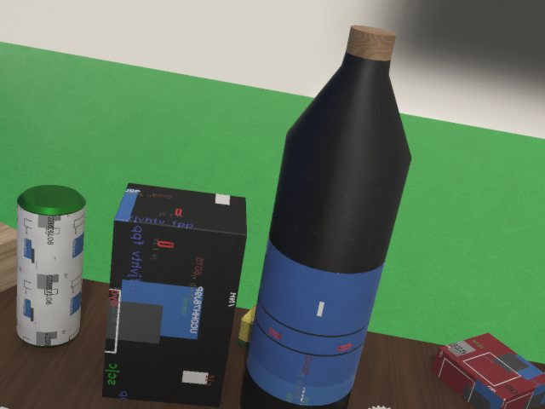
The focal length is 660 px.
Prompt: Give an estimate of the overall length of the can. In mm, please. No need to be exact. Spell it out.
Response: One hundred thirty-nine millimetres.

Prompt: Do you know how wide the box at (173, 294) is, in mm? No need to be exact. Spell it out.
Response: Ninety-four millimetres.

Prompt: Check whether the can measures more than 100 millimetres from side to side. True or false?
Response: False.

